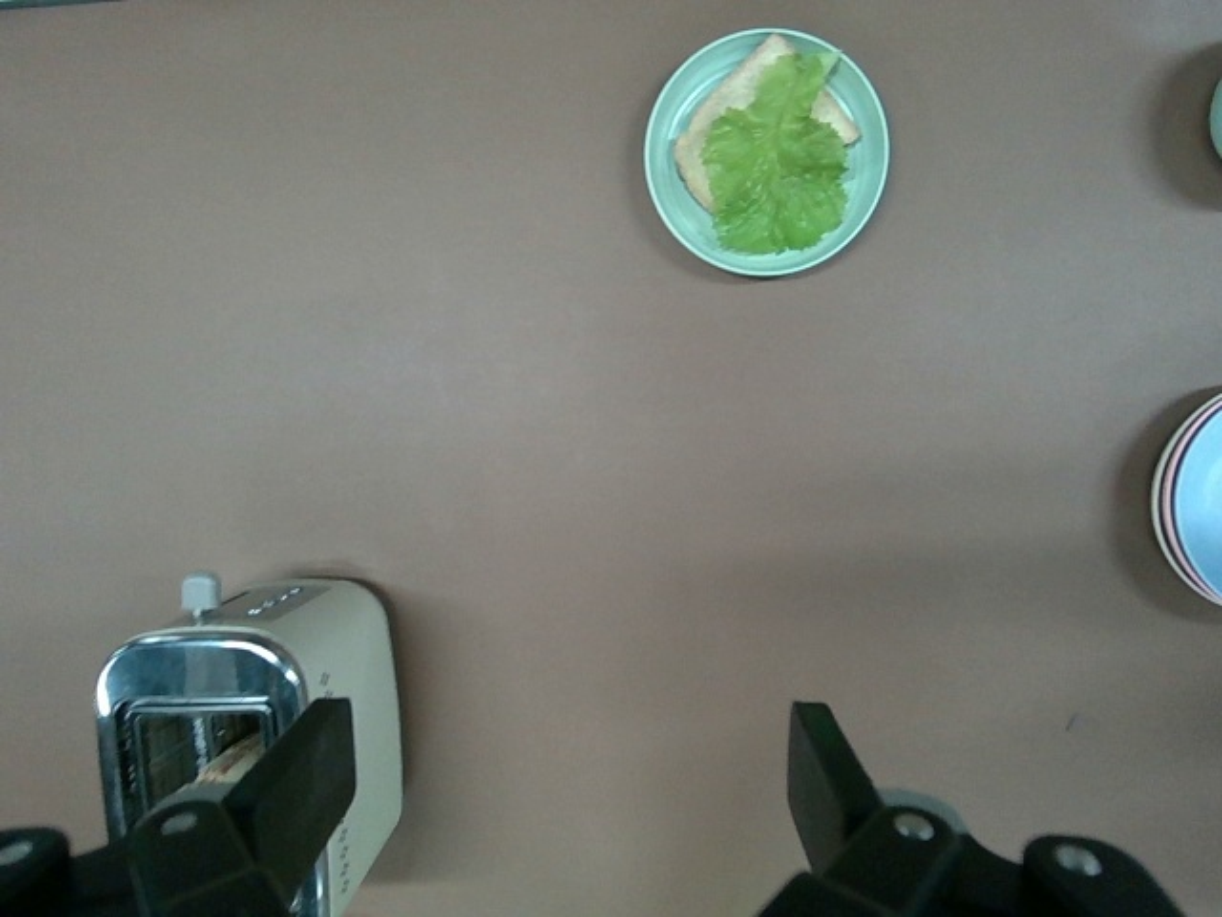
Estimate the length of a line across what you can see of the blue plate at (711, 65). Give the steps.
Physical size ≈ 20.0 cm
Edges: (646, 152), (888, 152)
Apparent size = 888 − 646 = 242 px
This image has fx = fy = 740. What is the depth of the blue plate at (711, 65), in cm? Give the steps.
Distance from the camera = focal length × physical size ÷ apparent size = 740 × 20.0 ÷ 242 = 61.2 cm
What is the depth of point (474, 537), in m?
0.66
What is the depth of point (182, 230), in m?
0.65
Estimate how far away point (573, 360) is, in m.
0.65
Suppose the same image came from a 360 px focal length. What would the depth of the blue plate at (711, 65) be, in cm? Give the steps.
Distance from the camera = focal length × physical size ÷ apparent size = 360 × 20.0 ÷ 242 = 29.8 cm
